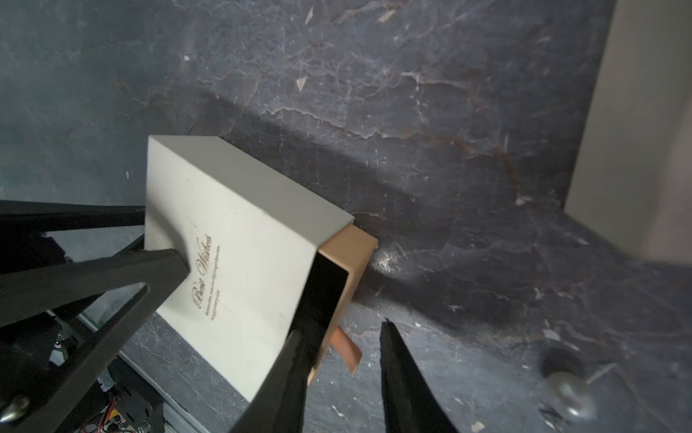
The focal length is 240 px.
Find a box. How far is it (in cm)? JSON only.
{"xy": [267, 244], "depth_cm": 9.3}
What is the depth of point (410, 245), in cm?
10.4
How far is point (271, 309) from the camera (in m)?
0.098
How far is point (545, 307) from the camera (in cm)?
8.8
